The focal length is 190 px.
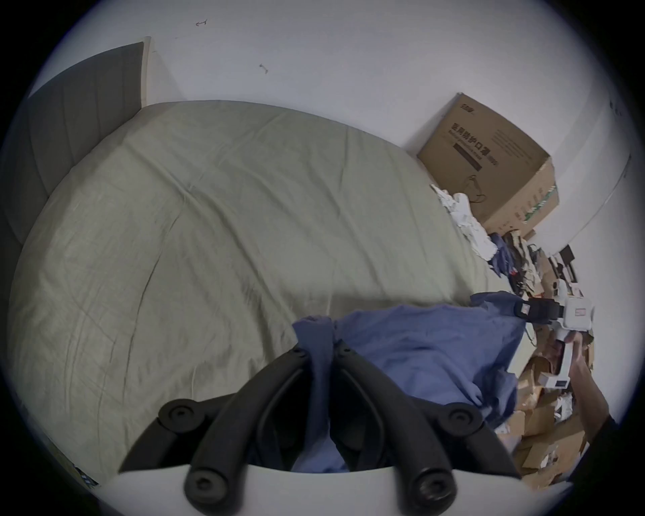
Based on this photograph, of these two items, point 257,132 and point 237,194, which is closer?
point 237,194

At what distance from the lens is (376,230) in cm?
37.2

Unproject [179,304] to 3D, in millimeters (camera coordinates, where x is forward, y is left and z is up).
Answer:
(184, 172, -55)

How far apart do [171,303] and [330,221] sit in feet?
0.918

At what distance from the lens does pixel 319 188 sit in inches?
15.02

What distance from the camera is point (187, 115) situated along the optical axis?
42.4 centimetres

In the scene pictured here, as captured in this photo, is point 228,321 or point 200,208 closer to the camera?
point 228,321

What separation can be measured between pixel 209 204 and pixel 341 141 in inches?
20.35

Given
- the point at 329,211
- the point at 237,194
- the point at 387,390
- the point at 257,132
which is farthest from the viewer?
the point at 257,132

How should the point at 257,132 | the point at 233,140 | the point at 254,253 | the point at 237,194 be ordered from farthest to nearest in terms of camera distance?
1. the point at 257,132
2. the point at 233,140
3. the point at 237,194
4. the point at 254,253

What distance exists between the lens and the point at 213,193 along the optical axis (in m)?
0.284

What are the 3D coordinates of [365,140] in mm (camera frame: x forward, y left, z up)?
(704, -184, 508)

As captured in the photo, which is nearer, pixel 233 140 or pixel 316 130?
pixel 233 140

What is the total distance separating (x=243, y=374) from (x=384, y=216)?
39.6 centimetres

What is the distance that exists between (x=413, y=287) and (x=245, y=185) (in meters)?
0.364

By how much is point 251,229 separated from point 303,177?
0.600ft

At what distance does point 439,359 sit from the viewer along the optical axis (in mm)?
224

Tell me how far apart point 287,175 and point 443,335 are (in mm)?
414

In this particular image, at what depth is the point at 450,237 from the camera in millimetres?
506

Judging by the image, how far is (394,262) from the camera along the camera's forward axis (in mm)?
343

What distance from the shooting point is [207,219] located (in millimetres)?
254

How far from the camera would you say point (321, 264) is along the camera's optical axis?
28.3 cm

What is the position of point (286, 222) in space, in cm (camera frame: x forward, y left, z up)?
(30.2, 5.9, 5.8)
